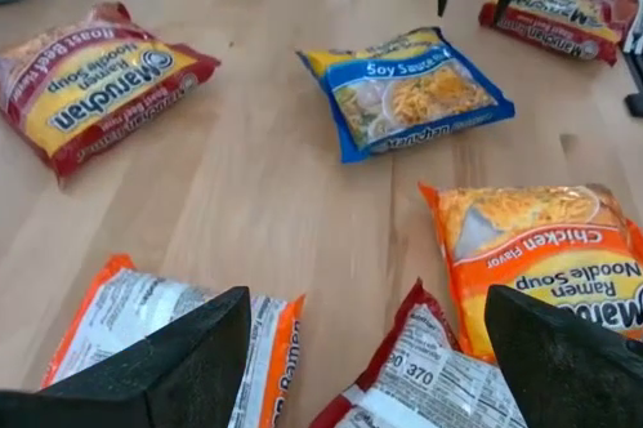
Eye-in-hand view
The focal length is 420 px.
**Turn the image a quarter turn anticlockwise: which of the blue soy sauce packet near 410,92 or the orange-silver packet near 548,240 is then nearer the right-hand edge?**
The orange-silver packet.

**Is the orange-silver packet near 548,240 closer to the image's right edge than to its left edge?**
Yes.

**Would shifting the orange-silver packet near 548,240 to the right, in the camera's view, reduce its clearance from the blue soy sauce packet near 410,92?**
No.

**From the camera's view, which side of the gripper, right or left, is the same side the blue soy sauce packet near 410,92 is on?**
Right.

